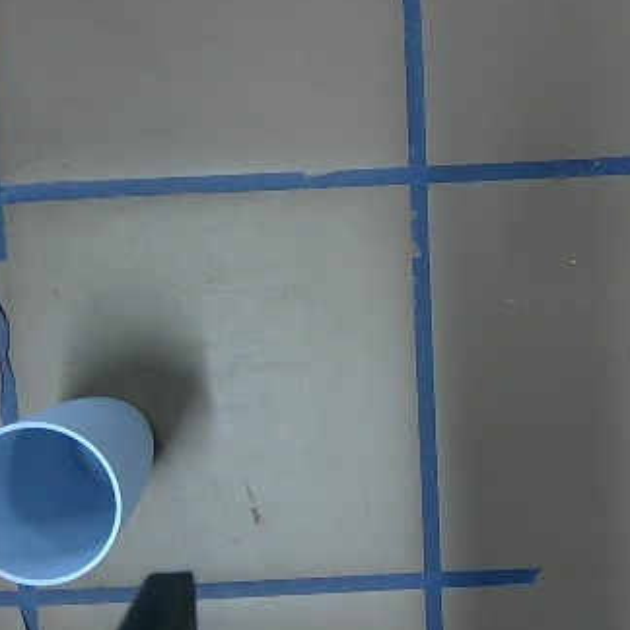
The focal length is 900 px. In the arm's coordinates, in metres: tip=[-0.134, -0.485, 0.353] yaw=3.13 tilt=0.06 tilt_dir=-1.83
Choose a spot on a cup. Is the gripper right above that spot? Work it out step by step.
Cup: pixel (49, 487)
Spot straight below the gripper: (412, 335)
Gap right in the image ≈ -0.204 m
Gap up in the image ≈ -0.076 m
Image right, in the arm's axes = (cos(yaw), sin(yaw)) = (cos(3.13), sin(3.13)) = (-1.000, 0.012)
Image up, in the arm's axes = (-sin(yaw), cos(yaw)) = (-0.012, -1.000)
Move = gap right * image right + gap up * image up = -0.204 * (-1.000, 0.012) + (-0.076) * (-0.012, -1.000) = (0.205, 0.074) m
Target = tip + move = (-0.134, -0.485) + (0.205, 0.074) = (0.071, -0.411) m
Length of the move = sqrt(0.205^2 + 0.074^2) = 0.218 m
Lined up (within 0.02 m)? 0.218 >= 0.02, so no
